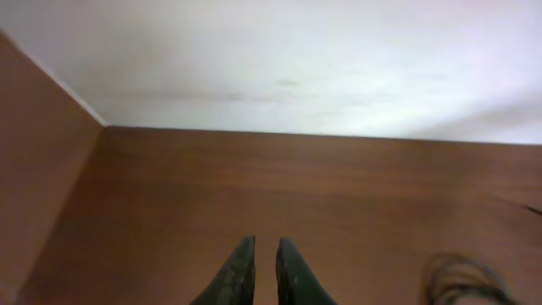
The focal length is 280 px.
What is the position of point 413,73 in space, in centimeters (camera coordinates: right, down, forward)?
(25.4, -14.2, 48.7)

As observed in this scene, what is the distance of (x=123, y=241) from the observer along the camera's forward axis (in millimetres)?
592

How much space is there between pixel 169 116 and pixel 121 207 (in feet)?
0.801

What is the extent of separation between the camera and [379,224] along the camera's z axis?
56.0cm

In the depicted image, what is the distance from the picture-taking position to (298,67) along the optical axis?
0.508 meters

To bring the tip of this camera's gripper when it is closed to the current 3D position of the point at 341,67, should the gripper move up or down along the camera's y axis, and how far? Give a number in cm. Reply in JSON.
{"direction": "up", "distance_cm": 18.9}

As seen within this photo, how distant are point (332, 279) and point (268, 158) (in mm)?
298

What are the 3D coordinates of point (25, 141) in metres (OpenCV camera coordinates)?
(-0.515, -0.024, 0.570)

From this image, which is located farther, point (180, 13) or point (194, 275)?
point (194, 275)

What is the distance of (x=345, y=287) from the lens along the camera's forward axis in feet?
1.663

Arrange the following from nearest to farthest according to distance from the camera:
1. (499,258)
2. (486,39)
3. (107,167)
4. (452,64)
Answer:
(486,39), (452,64), (499,258), (107,167)

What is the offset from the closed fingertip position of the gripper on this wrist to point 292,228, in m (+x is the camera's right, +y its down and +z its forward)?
(0.045, 0.123, 0.478)

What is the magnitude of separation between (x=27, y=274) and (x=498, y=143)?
107.2 cm

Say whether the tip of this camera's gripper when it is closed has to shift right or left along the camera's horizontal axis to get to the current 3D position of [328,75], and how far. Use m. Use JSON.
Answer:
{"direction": "right", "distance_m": 0.108}

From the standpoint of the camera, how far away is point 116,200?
645 mm

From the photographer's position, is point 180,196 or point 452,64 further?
point 180,196

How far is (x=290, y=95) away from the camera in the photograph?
1.895ft

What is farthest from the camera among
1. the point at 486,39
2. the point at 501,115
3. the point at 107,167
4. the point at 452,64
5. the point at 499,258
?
the point at 107,167

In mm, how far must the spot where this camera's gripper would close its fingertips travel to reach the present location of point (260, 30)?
428

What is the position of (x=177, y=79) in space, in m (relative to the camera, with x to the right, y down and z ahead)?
(-0.198, -0.155, 0.576)

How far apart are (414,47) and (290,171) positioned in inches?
13.76

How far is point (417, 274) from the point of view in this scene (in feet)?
1.662

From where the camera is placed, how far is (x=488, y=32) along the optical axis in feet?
1.325

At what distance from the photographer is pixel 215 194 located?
2.068 ft

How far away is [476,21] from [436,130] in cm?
27.7

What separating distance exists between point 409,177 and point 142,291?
0.604 metres
